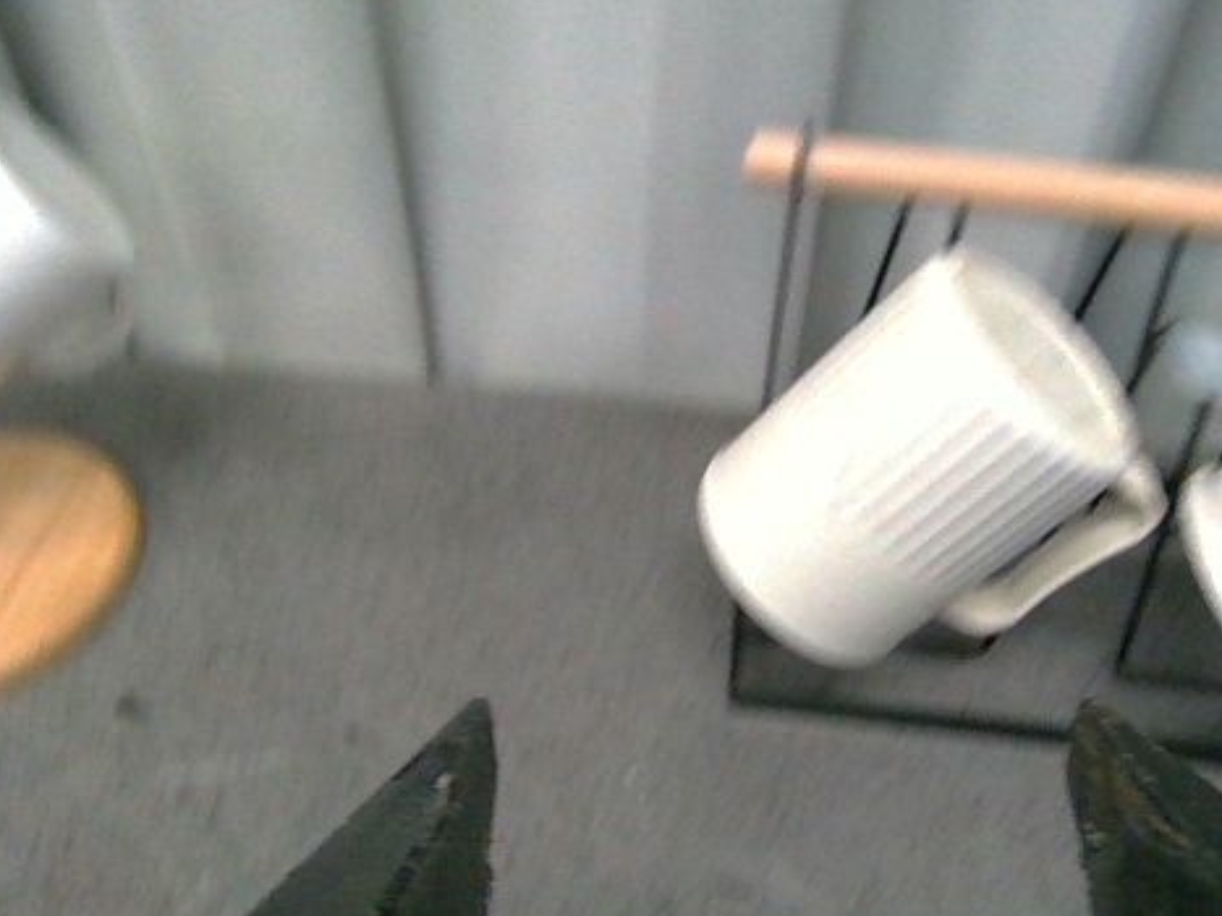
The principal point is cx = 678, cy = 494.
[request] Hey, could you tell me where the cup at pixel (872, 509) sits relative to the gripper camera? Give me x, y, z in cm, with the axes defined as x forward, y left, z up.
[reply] [26.8, -5.0, -0.4]
